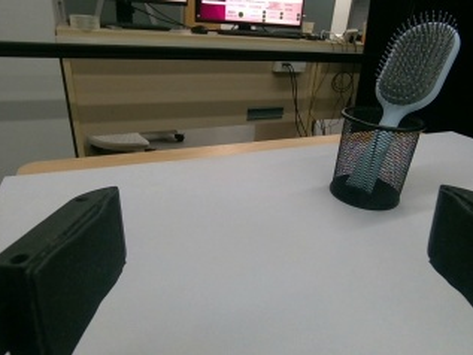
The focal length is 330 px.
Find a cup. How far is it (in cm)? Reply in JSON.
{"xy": [378, 146], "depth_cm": 33.5}
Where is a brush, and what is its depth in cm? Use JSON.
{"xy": [417, 61], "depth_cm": 35.9}
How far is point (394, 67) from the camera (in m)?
0.371
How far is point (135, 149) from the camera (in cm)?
195.2
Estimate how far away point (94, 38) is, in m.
1.192
